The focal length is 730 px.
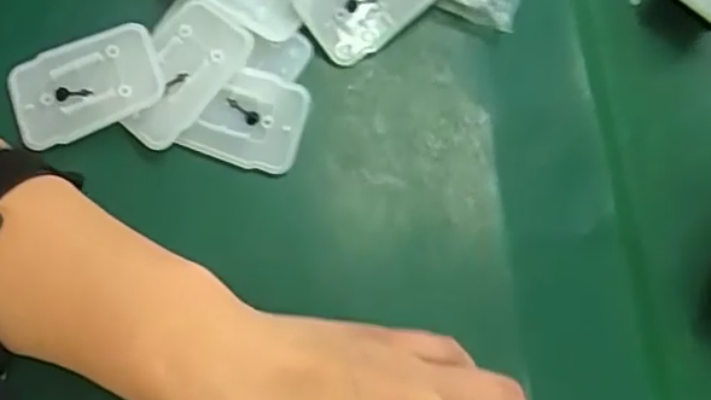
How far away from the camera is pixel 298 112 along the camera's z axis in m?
0.334

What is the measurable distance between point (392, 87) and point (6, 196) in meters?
0.185

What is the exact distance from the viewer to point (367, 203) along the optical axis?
0.336 m

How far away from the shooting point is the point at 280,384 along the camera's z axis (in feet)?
0.799

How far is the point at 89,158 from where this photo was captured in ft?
1.012

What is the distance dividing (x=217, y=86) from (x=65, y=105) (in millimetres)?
69

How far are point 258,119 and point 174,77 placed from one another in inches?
1.68

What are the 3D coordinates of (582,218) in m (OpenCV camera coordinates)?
(0.095, 0.007, 0.351)

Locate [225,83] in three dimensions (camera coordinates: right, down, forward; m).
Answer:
(-0.059, -0.053, 0.324)

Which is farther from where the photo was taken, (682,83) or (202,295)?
(682,83)

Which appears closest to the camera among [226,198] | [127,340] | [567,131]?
[127,340]

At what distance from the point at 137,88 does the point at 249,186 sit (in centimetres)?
6.7

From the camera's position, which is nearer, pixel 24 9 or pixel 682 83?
pixel 24 9

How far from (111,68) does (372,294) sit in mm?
156

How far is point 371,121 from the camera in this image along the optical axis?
34.5cm

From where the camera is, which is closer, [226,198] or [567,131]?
[226,198]

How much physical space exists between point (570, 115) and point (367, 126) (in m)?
0.094

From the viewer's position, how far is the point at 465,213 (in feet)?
1.116

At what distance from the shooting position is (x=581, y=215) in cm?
35.1

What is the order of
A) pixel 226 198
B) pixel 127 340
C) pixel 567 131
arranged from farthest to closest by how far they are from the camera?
1. pixel 567 131
2. pixel 226 198
3. pixel 127 340

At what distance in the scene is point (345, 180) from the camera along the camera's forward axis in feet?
1.100

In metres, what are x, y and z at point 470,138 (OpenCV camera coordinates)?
(0.049, -0.029, 0.352)

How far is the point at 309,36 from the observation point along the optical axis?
34.4 cm
